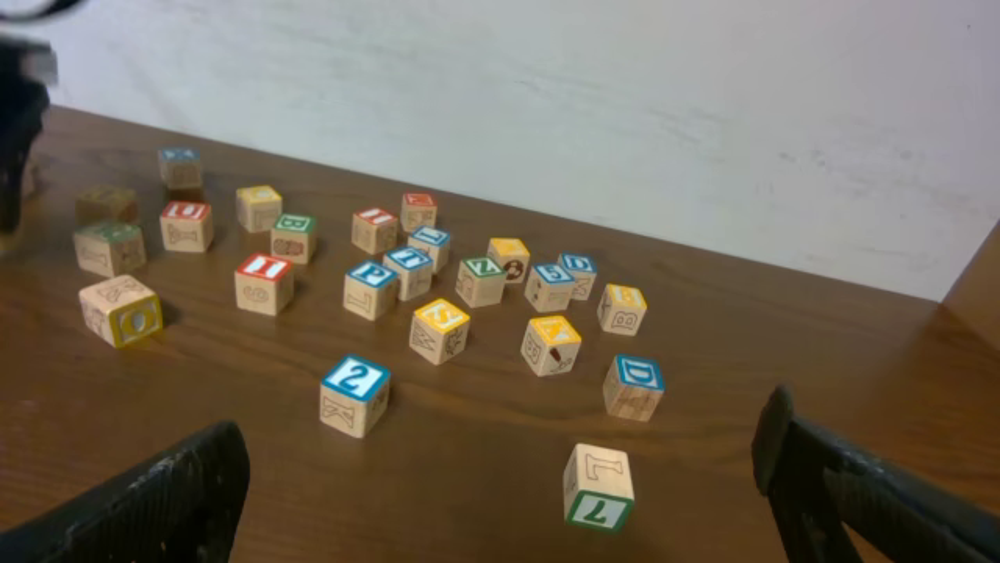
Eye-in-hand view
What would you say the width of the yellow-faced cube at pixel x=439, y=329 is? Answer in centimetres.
4.3 centimetres or so.
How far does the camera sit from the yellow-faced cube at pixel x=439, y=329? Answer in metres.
About 0.343 metres.
